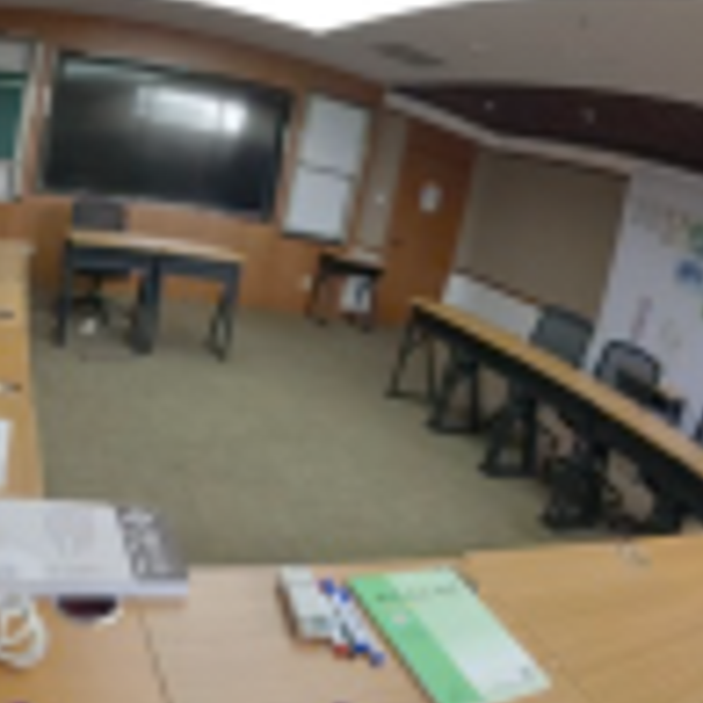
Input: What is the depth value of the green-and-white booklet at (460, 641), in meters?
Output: 0.820 m
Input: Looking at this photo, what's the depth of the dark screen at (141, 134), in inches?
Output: 211.4 in
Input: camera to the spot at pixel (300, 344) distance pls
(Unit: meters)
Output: 5.533 m
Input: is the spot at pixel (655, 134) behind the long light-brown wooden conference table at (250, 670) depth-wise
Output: Yes
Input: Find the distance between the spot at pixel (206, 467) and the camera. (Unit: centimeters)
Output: 277.5 cm
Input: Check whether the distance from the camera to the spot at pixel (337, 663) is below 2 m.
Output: Yes
